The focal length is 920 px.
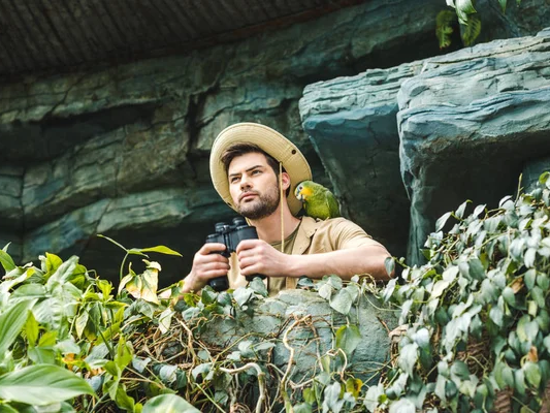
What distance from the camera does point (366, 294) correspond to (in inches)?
122

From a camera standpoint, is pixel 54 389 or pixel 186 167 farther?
pixel 186 167

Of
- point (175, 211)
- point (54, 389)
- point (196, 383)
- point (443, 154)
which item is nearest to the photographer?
point (54, 389)

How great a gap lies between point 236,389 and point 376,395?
1.63ft

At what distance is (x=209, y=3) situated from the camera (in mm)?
5224

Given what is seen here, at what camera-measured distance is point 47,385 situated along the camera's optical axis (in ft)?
8.07

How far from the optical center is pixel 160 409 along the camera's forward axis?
8.72 ft

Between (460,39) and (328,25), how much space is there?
29.8 inches

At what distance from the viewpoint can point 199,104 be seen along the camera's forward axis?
214 inches

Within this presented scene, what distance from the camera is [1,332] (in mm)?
2536

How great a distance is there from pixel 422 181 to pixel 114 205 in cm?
225

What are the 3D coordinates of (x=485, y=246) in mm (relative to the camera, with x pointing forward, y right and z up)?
(2666, 613, -116)

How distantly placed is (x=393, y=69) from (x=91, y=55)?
210cm

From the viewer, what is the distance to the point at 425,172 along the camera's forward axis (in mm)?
3847

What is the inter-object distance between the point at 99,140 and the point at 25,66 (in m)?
0.66

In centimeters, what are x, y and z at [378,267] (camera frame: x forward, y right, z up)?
(344, 39, -23)

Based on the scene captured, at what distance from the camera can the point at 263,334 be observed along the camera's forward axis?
3069 mm

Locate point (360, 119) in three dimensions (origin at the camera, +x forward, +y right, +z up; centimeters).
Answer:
(417, 39, 40)

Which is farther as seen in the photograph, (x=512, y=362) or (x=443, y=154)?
(x=443, y=154)

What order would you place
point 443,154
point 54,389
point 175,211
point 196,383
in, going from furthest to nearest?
point 175,211 → point 443,154 → point 196,383 → point 54,389

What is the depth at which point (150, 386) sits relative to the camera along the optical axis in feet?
9.45

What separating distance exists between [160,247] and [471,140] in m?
1.35

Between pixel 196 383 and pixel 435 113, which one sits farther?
pixel 435 113
